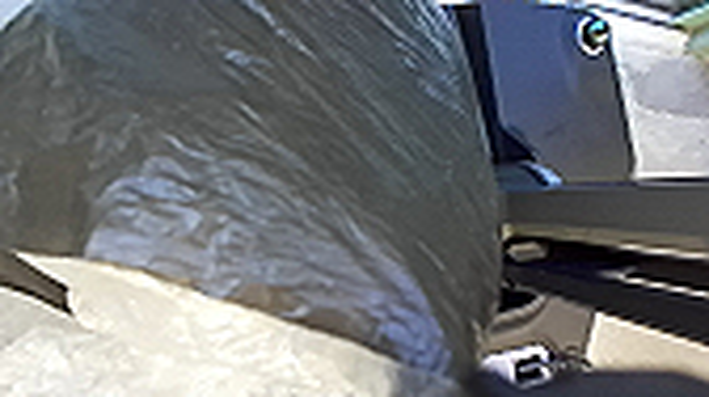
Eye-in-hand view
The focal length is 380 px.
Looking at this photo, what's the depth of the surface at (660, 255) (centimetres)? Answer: Roughly 17.9cm
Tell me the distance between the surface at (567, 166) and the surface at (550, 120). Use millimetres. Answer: Roughly 68mm
